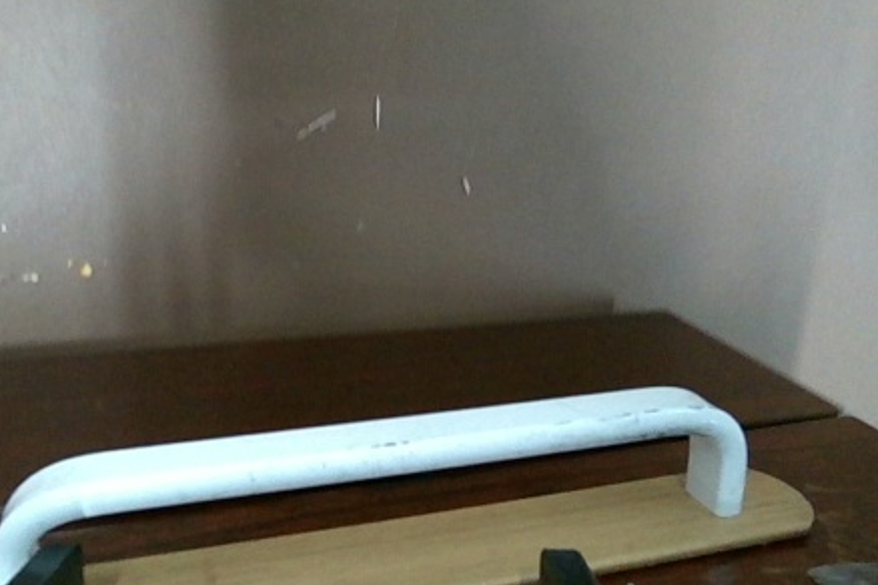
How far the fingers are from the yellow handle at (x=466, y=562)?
I don't see a yellow handle.

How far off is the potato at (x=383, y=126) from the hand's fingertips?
I'd need a view that shows the potato, and this one doesn't.

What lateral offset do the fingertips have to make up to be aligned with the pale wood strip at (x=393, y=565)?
Should be 0.7 in to the right.

